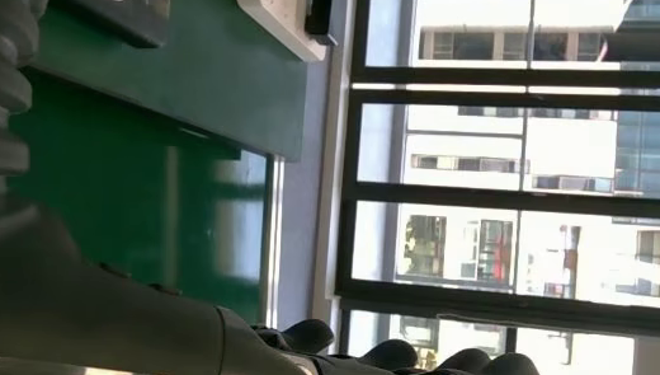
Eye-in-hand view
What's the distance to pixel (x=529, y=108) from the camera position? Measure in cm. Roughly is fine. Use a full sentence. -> The depth of pixel (x=529, y=108) is 287 centimeters.
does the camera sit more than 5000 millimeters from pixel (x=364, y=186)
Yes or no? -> no
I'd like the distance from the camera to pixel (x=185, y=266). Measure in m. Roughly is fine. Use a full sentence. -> Pixel (x=185, y=266) appears at a camera distance of 0.69 meters.
